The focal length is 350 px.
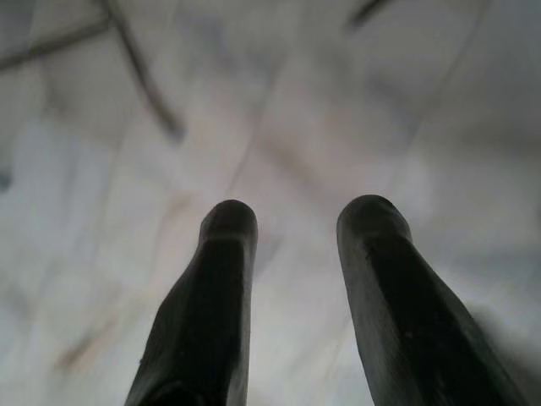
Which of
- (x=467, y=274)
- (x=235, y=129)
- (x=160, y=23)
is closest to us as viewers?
(x=467, y=274)

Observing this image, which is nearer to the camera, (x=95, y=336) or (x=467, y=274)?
(x=467, y=274)

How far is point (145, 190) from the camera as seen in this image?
726 millimetres

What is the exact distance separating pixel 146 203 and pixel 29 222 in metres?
0.312

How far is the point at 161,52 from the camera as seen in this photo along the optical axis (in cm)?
72.6

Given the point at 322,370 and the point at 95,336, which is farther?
the point at 95,336

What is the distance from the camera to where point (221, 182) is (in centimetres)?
66.1

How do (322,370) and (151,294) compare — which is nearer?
(322,370)

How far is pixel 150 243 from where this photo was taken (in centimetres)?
72.0

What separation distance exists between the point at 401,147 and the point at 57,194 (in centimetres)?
73.8

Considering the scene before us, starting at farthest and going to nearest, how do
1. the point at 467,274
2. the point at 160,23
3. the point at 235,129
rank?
the point at 160,23 > the point at 235,129 > the point at 467,274

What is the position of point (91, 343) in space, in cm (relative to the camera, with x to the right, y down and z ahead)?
(-40.1, 31.2, 75.7)

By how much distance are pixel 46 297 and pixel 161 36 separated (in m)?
0.634

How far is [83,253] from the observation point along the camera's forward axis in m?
0.762

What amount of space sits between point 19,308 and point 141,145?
486mm

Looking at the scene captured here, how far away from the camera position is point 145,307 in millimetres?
725

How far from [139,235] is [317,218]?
1.252 feet

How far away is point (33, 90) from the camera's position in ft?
2.631

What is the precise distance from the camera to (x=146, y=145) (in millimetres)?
728

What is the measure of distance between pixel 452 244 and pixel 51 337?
0.860 meters

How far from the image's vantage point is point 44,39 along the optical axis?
796 millimetres

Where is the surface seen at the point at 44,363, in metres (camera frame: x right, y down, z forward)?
(-0.524, 0.368, 0.786)

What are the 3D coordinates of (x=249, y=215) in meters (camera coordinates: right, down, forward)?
(-0.007, 0.004, 0.109)
